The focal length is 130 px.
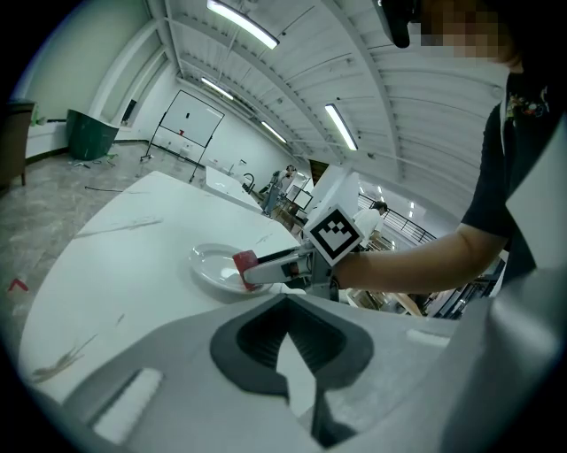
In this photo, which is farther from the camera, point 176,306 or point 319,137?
point 319,137

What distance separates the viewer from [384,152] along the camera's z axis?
2.362m

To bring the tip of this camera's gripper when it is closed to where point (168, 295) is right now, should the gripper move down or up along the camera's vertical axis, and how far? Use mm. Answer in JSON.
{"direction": "down", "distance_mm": 41}

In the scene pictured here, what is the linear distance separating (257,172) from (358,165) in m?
3.841

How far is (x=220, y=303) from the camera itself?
0.590 feet

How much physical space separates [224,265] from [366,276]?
0.834ft

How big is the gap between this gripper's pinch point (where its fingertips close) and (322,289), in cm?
11.4

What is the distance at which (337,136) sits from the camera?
3089 mm

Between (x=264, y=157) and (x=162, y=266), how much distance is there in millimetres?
5813

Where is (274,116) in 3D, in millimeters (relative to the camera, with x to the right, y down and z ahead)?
(-346, -3732, 3761)

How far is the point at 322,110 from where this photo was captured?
238.4 cm

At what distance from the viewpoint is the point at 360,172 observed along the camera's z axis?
3.443m

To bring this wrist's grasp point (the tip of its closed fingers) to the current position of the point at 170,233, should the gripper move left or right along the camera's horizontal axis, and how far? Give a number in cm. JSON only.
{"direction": "left", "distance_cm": 24.4}

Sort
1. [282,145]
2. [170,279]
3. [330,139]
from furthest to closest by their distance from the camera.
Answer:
[282,145]
[330,139]
[170,279]

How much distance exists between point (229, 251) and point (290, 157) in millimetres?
6042

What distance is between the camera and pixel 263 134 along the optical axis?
466.2 cm

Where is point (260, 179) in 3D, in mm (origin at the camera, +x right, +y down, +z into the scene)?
(-1007, -2015, 5484)

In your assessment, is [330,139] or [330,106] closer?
[330,106]

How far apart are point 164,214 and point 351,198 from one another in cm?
514.1

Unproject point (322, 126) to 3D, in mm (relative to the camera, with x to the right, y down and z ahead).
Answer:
(1025, -2673, 2990)

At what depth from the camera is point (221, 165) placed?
184.81 inches

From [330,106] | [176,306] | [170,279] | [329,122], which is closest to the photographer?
[176,306]

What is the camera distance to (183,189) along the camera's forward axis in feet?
1.396

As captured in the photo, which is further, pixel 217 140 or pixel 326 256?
pixel 217 140

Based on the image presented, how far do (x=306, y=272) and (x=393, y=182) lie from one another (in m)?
3.749

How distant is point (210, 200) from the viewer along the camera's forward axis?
1.661ft

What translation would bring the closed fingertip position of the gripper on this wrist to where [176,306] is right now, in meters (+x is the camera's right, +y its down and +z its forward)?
(-0.149, 0.053, 0.020)
